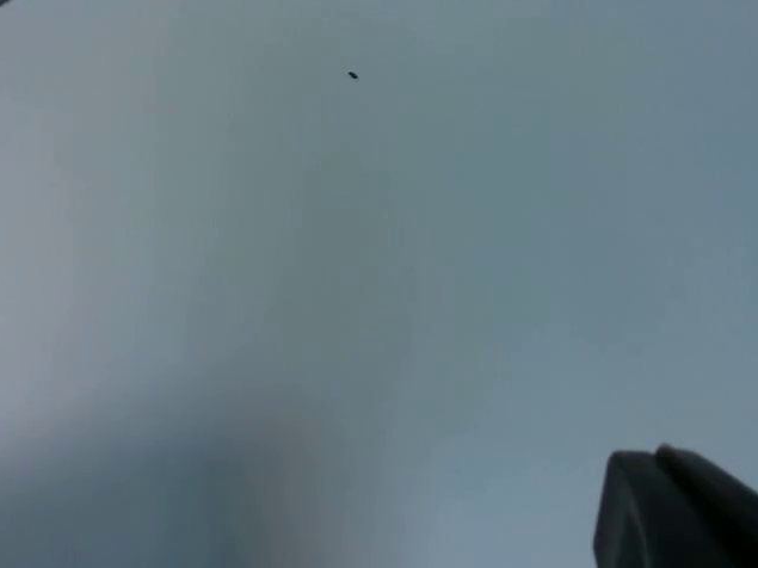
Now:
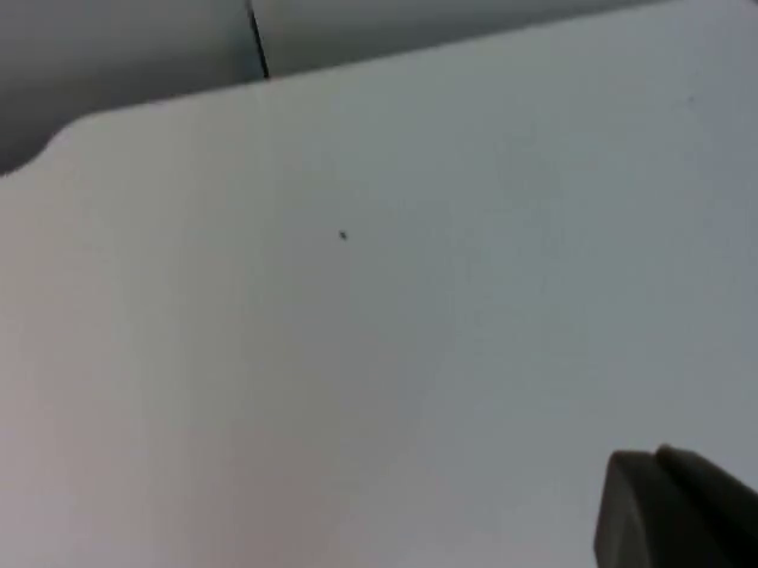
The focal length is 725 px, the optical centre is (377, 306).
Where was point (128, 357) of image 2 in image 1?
[135, 208]
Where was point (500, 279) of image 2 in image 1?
[531, 123]
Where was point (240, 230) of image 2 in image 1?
[247, 70]
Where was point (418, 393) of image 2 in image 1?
[439, 246]
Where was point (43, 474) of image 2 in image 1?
[56, 327]
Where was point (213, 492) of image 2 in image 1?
[229, 345]
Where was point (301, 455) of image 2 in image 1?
[318, 309]
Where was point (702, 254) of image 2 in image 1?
[752, 94]
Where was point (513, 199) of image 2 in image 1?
[548, 32]
